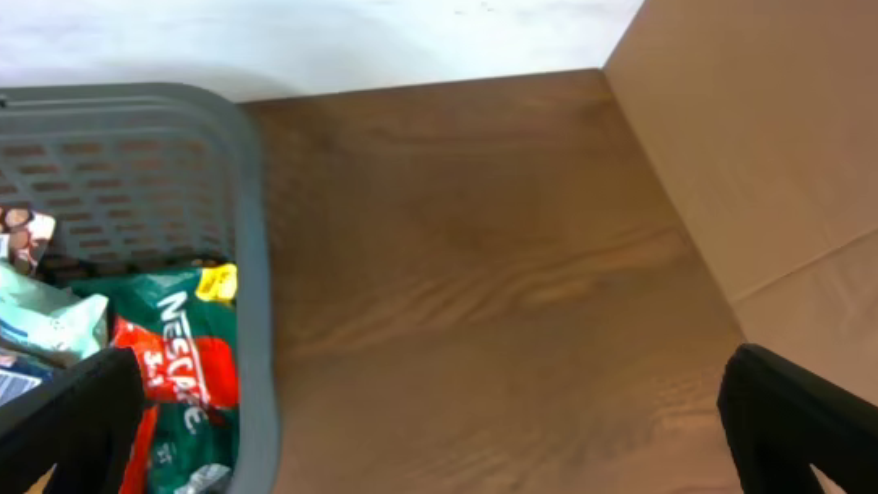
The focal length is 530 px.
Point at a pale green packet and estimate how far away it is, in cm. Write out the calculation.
Pixel: (47, 323)
Edge pixels: (35, 353), (57, 289)
Span in pixels = √((57 - 35)² + (353 - 289)²) = 68 px
Real span ≈ 5.3 cm
Depth = focal length · real span / span in pixels = 530 · 5.3 / 68 = 41.3 cm
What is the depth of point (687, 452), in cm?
57.5
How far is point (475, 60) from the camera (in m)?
0.759
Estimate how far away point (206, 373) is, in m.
0.446
